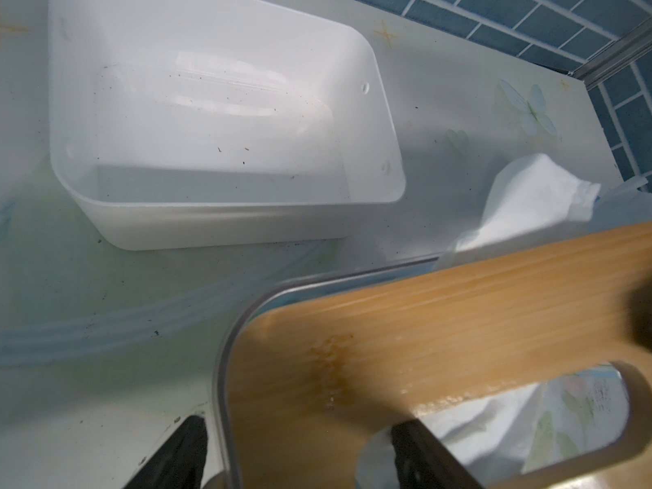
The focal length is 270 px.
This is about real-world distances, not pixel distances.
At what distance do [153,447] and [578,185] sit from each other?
225mm

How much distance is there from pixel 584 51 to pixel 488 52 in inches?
9.83

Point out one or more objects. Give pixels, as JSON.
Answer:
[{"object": "slotted bamboo lid", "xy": [446, 329]}, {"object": "clear plastic tissue box", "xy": [221, 360]}]

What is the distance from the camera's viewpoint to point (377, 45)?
0.32 meters

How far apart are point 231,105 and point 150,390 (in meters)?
0.19

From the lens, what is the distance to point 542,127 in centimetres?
44.8

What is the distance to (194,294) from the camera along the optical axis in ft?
0.53

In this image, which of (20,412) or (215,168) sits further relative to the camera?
(215,168)

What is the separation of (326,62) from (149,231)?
0.17 meters

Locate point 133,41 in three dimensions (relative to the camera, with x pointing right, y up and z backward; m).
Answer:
(-0.127, 0.124, -0.175)

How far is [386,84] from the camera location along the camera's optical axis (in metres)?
0.31

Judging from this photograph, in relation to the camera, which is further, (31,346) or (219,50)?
(219,50)

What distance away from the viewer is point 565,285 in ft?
0.33

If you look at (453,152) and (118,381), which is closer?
(118,381)

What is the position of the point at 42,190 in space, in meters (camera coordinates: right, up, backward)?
(-0.159, 0.029, -0.141)

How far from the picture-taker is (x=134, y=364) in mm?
137

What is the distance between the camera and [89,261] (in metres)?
0.14

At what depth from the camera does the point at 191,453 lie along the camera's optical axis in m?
0.07
